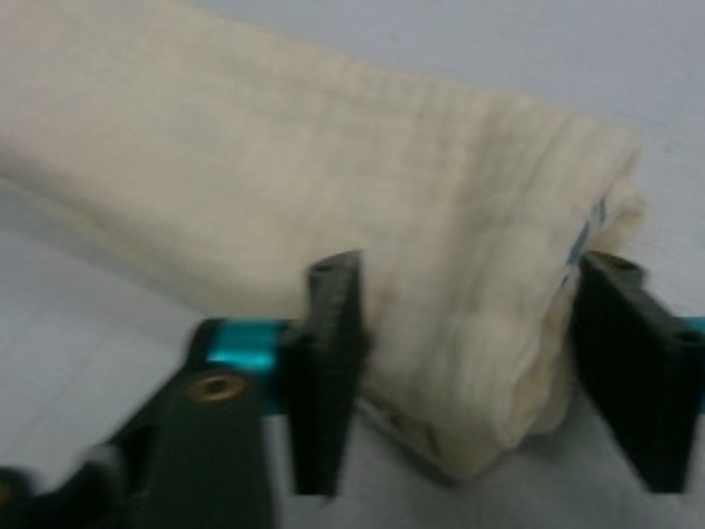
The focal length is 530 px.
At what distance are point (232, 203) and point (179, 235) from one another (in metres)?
0.012

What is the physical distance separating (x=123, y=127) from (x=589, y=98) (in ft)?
0.379

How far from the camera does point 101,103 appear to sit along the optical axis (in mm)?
130

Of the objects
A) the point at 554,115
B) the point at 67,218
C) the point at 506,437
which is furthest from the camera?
the point at 67,218

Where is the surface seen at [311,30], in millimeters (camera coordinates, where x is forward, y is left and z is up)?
(171, 13, 74)

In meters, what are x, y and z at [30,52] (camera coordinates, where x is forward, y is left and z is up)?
(0.145, 0.081, 0.054)

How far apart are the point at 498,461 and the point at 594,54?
0.117 m

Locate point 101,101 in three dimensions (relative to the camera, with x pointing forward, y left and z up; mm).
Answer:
(131, 58, 38)

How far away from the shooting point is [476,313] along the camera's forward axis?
80 mm

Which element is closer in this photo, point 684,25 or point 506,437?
point 506,437

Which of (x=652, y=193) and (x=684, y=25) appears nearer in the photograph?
(x=652, y=193)

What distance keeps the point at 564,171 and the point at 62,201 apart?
10.1 centimetres

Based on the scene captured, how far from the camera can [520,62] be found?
5.84 inches

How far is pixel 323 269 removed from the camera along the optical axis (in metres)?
0.088

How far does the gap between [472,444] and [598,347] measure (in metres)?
0.025

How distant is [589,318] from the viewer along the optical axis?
8.1 centimetres

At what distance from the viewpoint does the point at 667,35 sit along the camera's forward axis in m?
0.144

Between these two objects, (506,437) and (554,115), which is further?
(554,115)

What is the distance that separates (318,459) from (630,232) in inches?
3.29

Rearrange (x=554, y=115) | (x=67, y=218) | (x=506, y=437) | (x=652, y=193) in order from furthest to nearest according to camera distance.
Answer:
(x=67, y=218)
(x=652, y=193)
(x=554, y=115)
(x=506, y=437)

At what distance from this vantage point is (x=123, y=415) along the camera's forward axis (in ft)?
0.364

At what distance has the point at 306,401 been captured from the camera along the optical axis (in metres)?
0.070

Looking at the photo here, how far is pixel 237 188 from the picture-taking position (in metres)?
0.110
